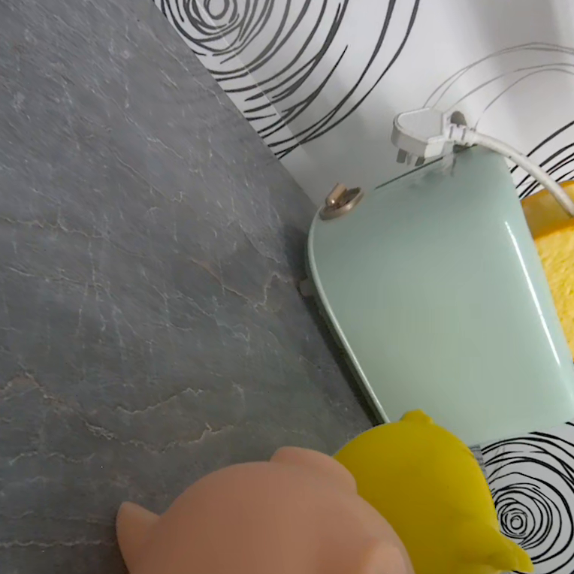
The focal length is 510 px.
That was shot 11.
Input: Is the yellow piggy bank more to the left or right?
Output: right
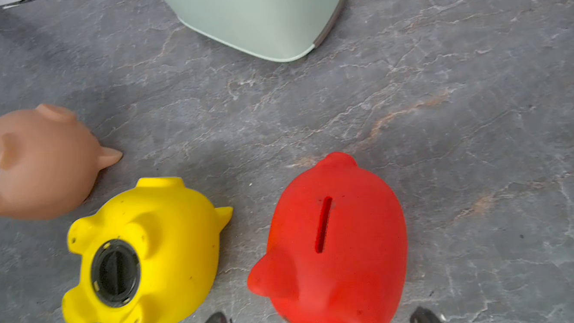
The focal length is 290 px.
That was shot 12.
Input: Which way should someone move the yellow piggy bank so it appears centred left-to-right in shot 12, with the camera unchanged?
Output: right
